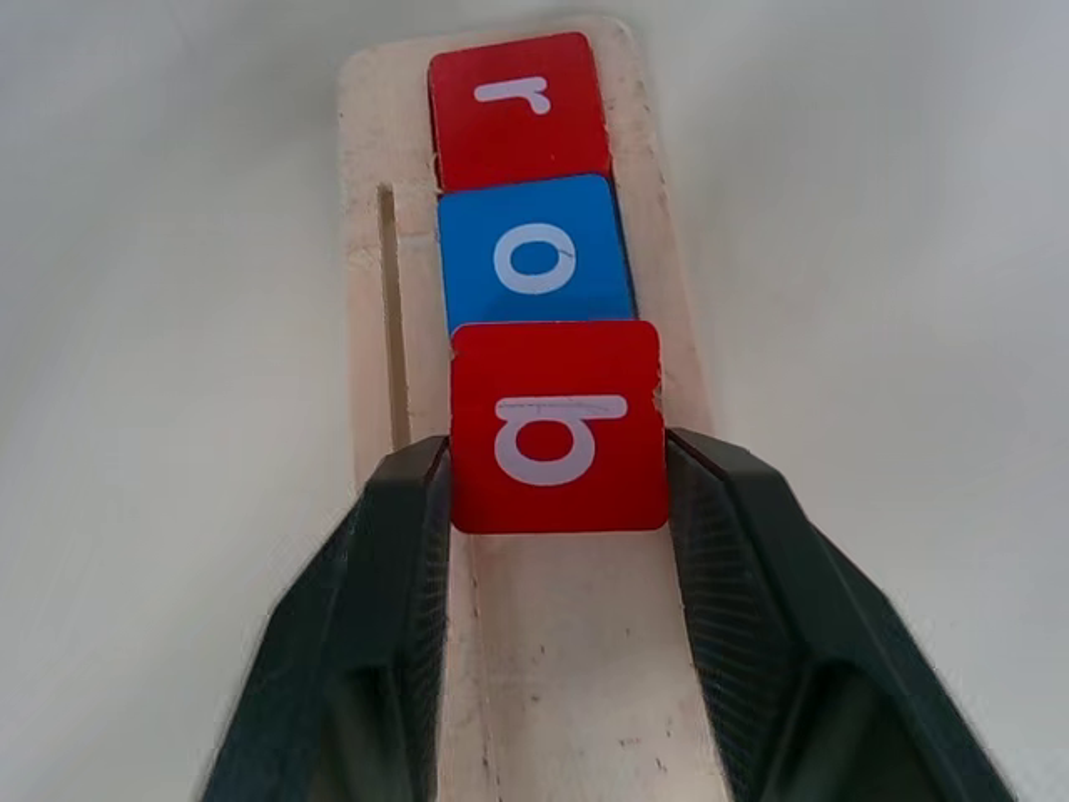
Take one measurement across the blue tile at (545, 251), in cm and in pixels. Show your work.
Real size: about 3.0 cm
Edge pixels: (443, 260), (621, 245)
Size in pixels = sqrt((621 - 443)^2 + (260 - 245)^2) = 179 px
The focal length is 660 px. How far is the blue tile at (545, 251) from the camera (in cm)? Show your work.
Distance from the camera = focal length * real size / size in pixels = 660 * 3.0 / 179 = 11.1 cm
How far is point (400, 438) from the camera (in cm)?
11.3
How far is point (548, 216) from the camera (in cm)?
11.3
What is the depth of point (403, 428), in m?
0.113
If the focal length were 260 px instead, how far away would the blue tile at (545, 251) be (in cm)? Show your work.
Distance from the camera = focal length * real size / size in pixels = 260 * 3.0 / 179 = 4.4 cm
